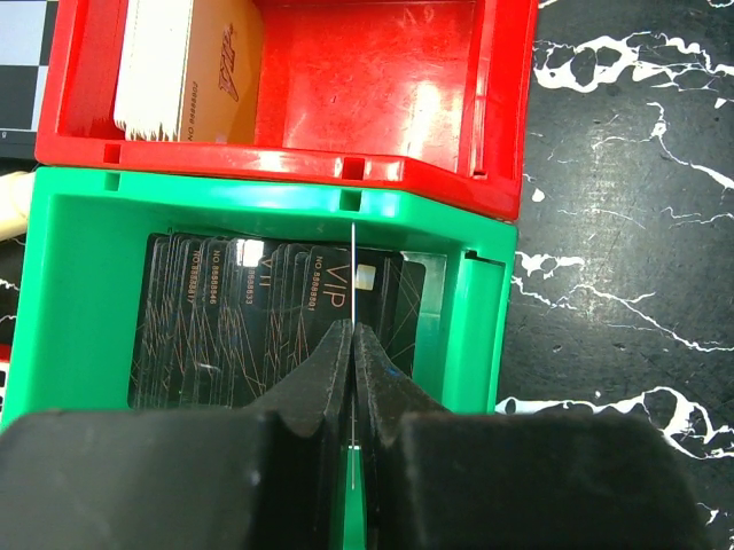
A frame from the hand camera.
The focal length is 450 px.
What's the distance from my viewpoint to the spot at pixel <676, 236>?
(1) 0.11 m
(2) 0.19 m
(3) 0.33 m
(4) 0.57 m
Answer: 2
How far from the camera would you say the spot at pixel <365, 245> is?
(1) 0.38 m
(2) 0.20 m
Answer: 2
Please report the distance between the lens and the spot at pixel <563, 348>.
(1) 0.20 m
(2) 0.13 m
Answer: 1
